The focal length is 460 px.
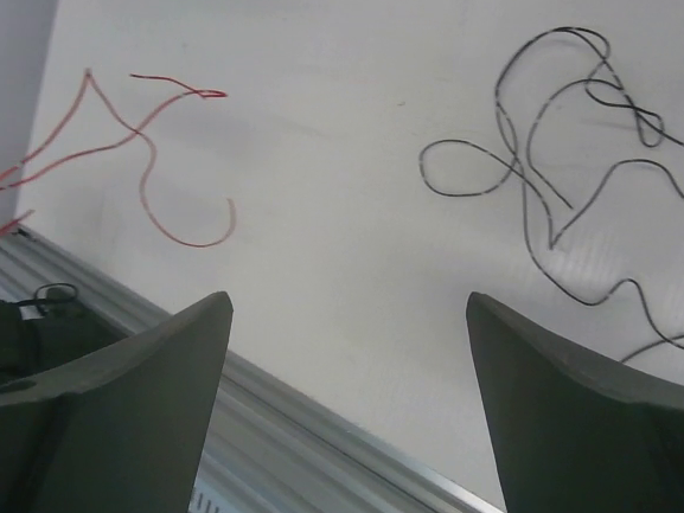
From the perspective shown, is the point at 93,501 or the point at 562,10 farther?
the point at 562,10

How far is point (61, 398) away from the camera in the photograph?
0.064m

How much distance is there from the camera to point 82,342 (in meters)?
0.513

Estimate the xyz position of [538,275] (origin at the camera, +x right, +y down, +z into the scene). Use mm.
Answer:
(129, 12, 297)

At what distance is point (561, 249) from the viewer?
0.953ft

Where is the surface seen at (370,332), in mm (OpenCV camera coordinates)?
(23, 58, 358)

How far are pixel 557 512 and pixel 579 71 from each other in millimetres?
287

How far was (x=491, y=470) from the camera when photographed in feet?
1.012

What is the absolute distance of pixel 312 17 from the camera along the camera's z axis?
40.1 centimetres

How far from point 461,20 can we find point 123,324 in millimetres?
454

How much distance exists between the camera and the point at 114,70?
0.549 m

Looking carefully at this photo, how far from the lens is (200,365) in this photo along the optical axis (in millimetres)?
120

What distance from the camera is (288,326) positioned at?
1.308ft

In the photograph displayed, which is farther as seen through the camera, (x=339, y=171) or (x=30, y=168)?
(x=30, y=168)

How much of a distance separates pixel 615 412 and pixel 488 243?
0.850 ft

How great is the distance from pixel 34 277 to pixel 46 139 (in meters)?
0.189

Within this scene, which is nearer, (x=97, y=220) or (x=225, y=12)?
(x=225, y=12)
